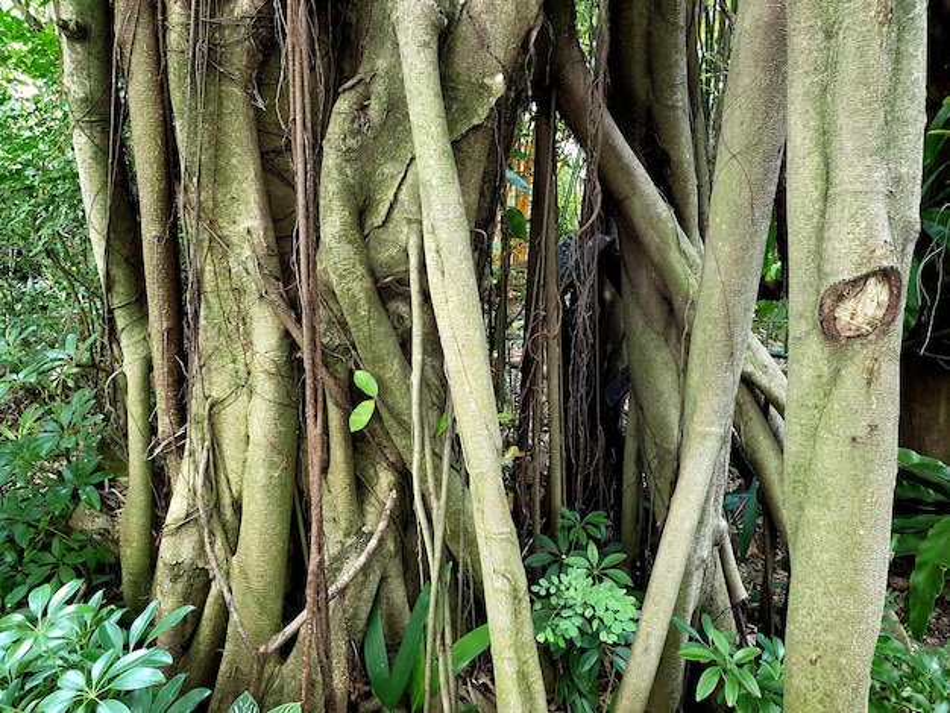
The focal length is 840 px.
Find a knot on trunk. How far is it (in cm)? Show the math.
Position in the image: (861, 304)
Edges: (821, 326), (902, 281)
Apparent span = √((902 − 821)² + (326 − 281)²) = 93 px
Real span ≈ 10.7 cm
Depth = focal length × real span ÷ apparent span = 840 × 10.7 ÷ 93 = 96.6 cm
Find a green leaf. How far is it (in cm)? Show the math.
Position in the image: (404, 657)
Edges: (380, 700), (427, 584)
Apparent span = √((427 − 380)² + (700 − 584)²) = 125 px
Real span ≈ 20.6 cm
Depth = focal length × real span ÷ apparent span = 840 × 20.6 ÷ 125 = 138.4 cm
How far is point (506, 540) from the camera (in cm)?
117.1
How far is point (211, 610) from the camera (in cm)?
144.8
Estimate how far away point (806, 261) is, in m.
1.027
